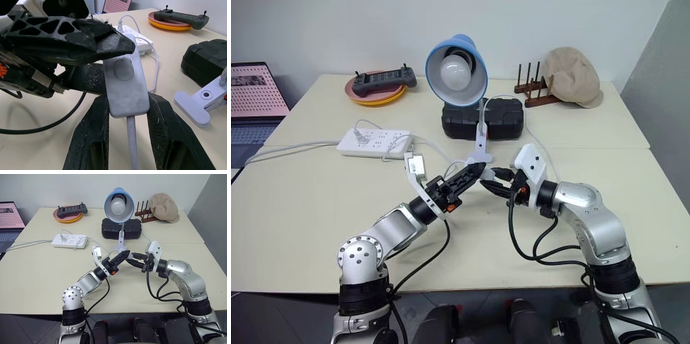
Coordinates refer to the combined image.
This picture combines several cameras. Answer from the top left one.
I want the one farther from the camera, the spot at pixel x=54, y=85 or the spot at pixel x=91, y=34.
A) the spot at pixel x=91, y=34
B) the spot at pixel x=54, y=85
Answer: B
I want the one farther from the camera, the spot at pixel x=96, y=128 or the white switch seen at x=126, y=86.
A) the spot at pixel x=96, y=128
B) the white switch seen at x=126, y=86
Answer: B
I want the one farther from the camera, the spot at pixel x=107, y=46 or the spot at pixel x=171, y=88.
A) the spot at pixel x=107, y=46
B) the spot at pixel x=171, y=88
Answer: B
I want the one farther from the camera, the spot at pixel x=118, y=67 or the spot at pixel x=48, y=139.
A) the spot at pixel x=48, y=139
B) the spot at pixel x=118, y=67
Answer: A
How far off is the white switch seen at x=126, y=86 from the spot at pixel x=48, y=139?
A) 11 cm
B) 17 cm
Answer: B
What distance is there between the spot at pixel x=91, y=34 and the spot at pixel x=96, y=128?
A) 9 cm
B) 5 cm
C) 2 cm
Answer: B
